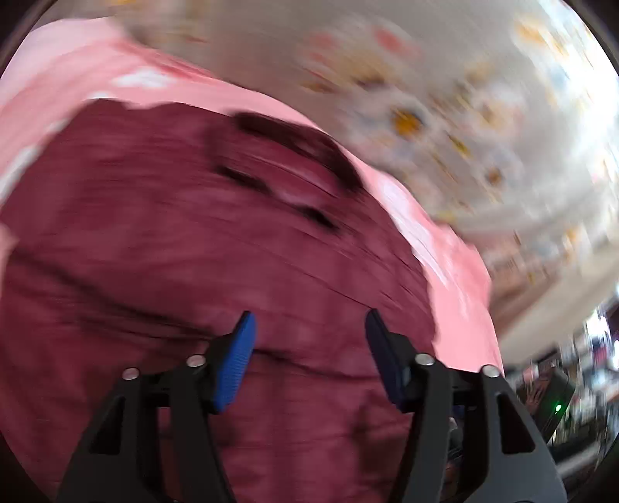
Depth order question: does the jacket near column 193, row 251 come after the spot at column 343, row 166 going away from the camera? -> No
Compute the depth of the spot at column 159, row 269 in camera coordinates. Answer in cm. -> Roughly 14.8 cm
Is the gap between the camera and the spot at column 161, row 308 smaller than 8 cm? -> No
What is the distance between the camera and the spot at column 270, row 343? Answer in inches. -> Roughly 6.7 in
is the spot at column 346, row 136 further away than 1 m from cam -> No
